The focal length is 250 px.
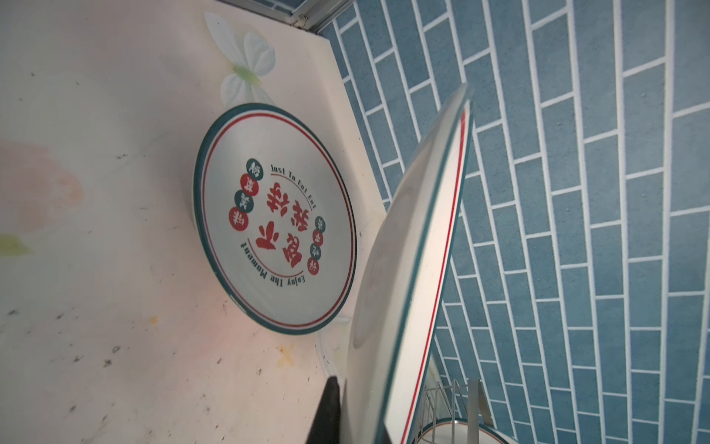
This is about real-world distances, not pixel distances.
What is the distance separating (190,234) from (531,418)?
2.639 ft

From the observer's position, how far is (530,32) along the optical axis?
0.328m

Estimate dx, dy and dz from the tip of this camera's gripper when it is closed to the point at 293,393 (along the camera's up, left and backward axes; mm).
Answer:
(-78, 47, -134)

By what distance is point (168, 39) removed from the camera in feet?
0.607

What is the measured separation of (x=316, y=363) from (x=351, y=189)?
0.234 m

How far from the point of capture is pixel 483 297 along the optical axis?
516mm

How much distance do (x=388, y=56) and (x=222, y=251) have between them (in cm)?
40.0

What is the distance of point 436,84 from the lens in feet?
1.294

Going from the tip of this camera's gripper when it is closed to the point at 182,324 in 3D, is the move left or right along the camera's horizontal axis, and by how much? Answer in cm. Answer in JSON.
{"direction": "left", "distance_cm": 10.6}

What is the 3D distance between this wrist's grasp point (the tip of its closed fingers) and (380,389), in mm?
46

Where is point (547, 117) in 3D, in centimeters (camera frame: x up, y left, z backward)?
(16.9, -29.0, -35.6)

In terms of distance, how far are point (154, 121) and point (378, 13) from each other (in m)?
0.382

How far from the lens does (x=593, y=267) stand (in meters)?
0.410

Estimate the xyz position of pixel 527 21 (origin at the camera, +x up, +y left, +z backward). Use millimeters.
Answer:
(270, -238, -325)

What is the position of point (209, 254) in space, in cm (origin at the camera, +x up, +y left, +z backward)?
(-0.7, 8.6, -15.8)

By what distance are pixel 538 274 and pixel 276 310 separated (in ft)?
1.561

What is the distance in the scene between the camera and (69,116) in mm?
134

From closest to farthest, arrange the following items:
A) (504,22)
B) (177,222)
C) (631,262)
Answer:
(177,222), (504,22), (631,262)

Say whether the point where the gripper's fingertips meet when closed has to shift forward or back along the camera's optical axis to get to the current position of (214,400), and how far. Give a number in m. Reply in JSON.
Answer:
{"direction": "forward", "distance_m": 0.078}

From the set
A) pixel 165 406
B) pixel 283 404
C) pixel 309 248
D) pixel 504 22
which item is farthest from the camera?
pixel 504 22

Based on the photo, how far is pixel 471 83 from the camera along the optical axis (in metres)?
0.375

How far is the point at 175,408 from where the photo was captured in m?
0.152

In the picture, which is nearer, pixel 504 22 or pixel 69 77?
pixel 69 77

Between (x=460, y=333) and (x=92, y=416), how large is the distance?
2.013 feet

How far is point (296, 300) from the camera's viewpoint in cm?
23.7

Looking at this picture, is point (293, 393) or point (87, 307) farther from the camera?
point (293, 393)

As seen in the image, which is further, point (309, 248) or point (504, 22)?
point (504, 22)
